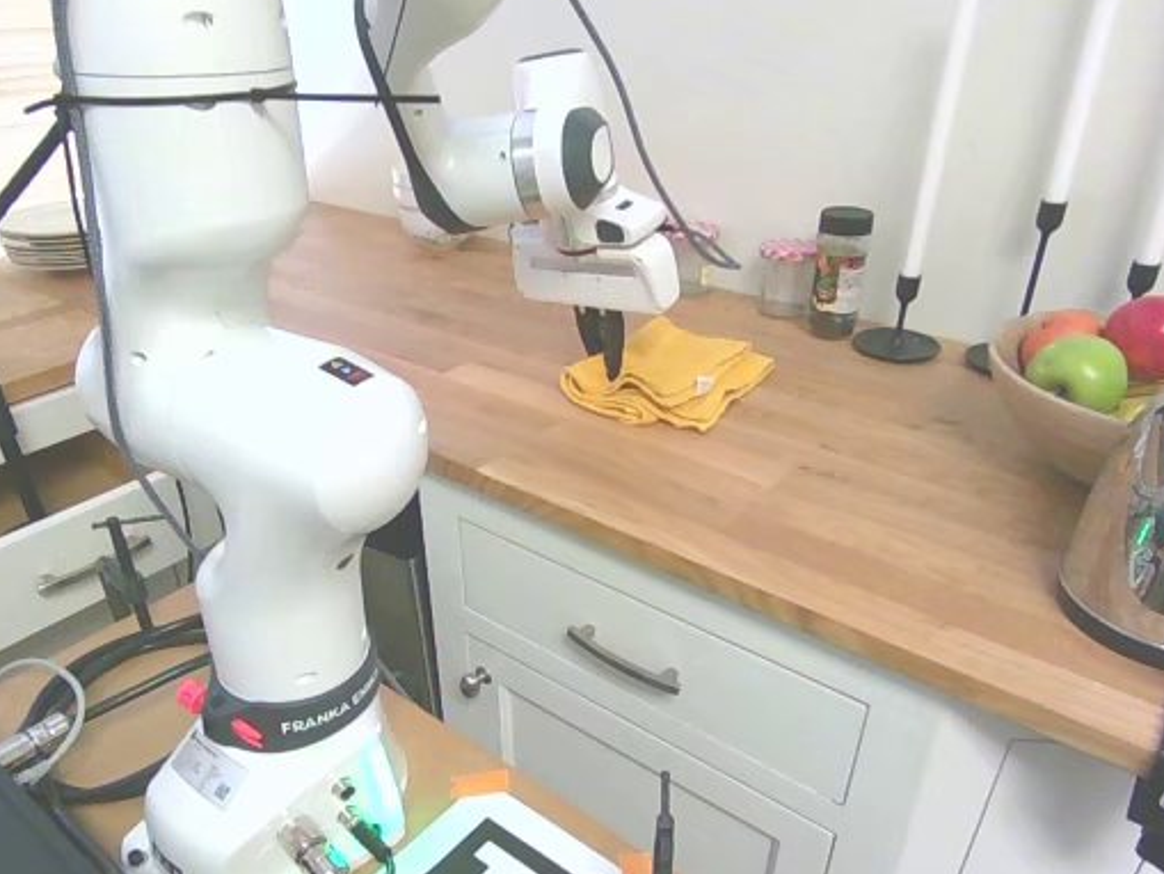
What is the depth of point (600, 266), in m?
0.936
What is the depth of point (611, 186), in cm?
90.3
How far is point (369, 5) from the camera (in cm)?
64.9
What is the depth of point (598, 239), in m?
0.893
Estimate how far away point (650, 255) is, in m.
0.890
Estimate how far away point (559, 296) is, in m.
0.994
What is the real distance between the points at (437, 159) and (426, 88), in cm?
6.5
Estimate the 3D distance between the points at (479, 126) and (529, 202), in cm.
8.1
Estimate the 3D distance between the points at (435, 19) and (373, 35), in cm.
6.6
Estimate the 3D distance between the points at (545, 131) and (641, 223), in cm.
14.8
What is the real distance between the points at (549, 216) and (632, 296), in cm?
14.5
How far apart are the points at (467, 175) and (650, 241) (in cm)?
20.3
